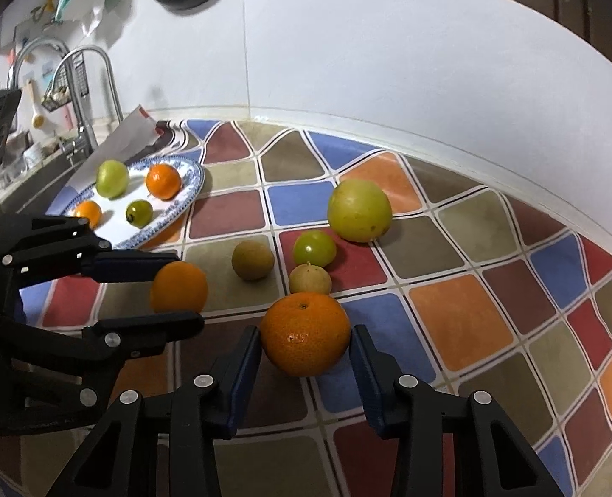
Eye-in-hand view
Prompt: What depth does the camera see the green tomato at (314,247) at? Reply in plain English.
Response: The camera sees the green tomato at (314,247) at a depth of 0.172 m.

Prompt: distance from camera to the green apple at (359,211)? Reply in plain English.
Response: The depth of the green apple at (359,211) is 0.179 m.

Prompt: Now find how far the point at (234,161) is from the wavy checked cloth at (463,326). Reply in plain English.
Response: distance from the wavy checked cloth at (463,326) to the point at (234,161) is roughly 0.308 m

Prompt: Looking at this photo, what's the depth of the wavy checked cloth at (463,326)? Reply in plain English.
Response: Relative to the camera, the wavy checked cloth at (463,326) sits at a depth of 0.149 m.

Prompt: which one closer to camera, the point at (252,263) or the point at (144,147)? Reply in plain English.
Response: Of the point at (252,263) and the point at (144,147), the camera is closer to the point at (252,263).

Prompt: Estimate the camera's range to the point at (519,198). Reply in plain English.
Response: Along the camera's viewing axis, the point at (519,198) is 0.194 m out.

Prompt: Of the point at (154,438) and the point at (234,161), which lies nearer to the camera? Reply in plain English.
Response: Depth-wise, of the point at (154,438) and the point at (234,161), the nearer is the point at (154,438).

